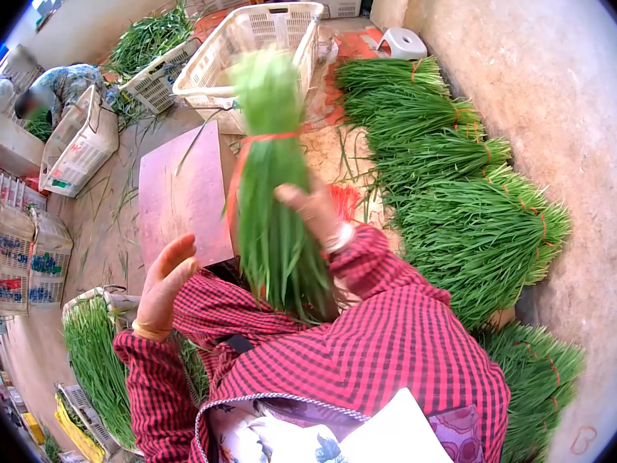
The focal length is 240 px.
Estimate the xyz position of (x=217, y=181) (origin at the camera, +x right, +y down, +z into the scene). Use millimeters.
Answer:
(-253, -136, 612)

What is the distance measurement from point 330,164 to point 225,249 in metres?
0.545

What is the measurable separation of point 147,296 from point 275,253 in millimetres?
201

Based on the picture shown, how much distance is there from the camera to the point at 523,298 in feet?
2.206

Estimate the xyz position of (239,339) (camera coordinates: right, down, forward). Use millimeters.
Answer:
(-130, 202, 398)

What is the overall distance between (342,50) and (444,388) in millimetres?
1408

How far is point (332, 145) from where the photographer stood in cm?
92.9

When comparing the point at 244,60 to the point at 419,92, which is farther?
the point at 419,92

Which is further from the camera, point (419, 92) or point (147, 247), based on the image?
point (419, 92)

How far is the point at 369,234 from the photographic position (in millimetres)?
345

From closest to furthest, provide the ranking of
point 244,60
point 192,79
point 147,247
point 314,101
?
point 244,60
point 147,247
point 192,79
point 314,101

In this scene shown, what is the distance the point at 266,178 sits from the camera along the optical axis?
0.321 meters

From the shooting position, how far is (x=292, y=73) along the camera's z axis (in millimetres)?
287

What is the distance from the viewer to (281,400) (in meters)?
0.192

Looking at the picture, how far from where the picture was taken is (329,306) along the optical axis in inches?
15.29

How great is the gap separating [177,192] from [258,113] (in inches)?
18.04

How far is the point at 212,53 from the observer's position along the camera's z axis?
0.761 m

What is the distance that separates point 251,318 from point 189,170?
47.3 centimetres

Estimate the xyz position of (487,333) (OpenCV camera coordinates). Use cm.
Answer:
(73.6, 42.9, 70.1)

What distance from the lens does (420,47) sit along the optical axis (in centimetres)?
81.1

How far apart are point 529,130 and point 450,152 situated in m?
0.366

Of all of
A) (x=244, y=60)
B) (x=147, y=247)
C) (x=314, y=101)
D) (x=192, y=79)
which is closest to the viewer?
(x=244, y=60)

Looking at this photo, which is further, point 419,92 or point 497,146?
point 419,92
